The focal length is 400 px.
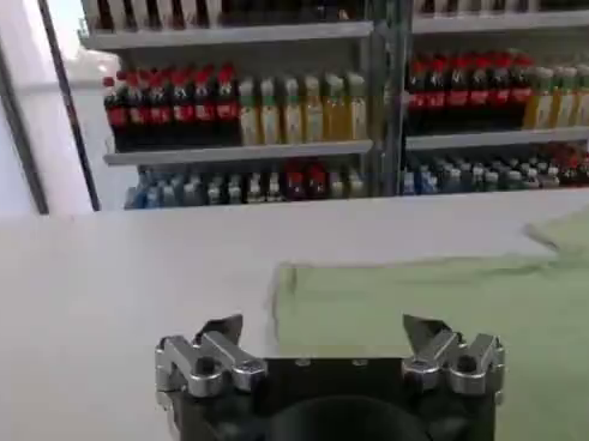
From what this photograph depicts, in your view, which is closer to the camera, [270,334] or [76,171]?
[270,334]

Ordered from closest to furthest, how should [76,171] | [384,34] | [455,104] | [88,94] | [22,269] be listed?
[22,269], [384,34], [455,104], [88,94], [76,171]

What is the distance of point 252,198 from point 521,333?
1.110 metres

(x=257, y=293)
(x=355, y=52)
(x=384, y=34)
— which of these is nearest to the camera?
(x=257, y=293)

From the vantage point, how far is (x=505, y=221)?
21.69 inches

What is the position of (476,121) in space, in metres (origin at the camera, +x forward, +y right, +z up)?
(1.340, 0.622, 0.337)

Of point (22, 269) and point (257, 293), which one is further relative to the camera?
point (22, 269)

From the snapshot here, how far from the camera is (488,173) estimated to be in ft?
4.656

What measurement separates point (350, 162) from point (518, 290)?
3.837 ft

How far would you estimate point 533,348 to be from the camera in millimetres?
321

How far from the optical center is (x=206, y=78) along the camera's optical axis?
1.279m

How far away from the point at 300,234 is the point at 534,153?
140.2 cm

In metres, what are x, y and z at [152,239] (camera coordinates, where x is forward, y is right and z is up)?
(0.554, -0.197, -0.026)

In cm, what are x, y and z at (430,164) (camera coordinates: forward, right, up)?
(154.7, 53.2, 21.8)

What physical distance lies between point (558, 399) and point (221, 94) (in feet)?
3.930

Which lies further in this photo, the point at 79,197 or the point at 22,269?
the point at 79,197

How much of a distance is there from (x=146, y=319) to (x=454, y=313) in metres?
0.297

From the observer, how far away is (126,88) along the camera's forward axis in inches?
49.51

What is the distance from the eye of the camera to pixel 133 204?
137.0 cm

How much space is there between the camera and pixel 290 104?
4.216ft

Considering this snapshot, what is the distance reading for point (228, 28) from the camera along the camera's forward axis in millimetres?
1183

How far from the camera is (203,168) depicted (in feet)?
5.087

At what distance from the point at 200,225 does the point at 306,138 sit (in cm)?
81.1
